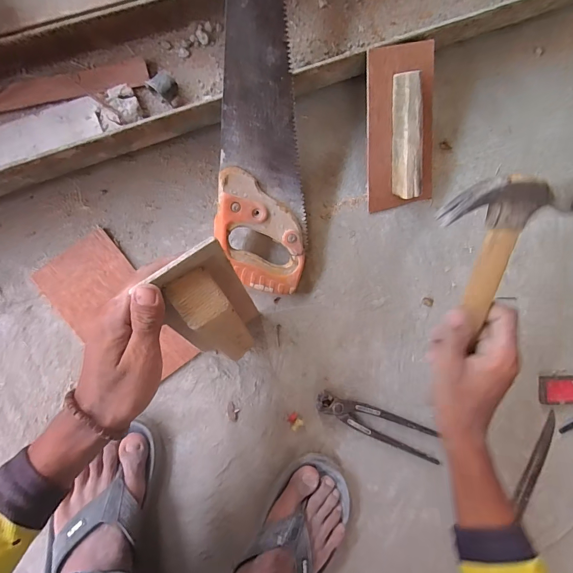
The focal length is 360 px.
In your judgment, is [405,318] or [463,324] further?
[405,318]

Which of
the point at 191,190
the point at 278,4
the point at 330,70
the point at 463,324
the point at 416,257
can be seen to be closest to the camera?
the point at 463,324

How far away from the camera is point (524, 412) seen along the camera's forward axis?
53.4cm

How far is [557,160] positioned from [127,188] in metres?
0.60

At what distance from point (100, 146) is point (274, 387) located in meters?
0.35

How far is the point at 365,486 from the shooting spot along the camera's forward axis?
49.8 centimetres

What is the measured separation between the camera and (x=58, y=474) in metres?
0.24

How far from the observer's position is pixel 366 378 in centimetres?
50.0

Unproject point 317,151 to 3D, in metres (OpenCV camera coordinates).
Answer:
(0.042, -0.182, 0.486)

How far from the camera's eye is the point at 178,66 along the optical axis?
0.42m

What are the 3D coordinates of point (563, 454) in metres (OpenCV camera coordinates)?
(0.416, 0.252, 0.540)

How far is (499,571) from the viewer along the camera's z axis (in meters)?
0.30

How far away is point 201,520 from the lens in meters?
0.47

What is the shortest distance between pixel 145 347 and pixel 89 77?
0.33 m

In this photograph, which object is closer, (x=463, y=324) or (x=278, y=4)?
(x=463, y=324)

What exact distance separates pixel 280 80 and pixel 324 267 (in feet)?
0.75

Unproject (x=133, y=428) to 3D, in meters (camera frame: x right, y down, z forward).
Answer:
(-0.182, 0.170, 0.428)

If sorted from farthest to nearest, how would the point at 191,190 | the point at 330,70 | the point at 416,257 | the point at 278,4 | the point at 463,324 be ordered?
the point at 416,257
the point at 191,190
the point at 330,70
the point at 278,4
the point at 463,324

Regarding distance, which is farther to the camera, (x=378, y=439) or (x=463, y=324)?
(x=378, y=439)

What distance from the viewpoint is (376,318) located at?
50.1 centimetres

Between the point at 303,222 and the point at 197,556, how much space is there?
0.45m

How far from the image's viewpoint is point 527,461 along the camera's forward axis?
0.53 metres

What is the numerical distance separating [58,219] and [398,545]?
2.059 feet
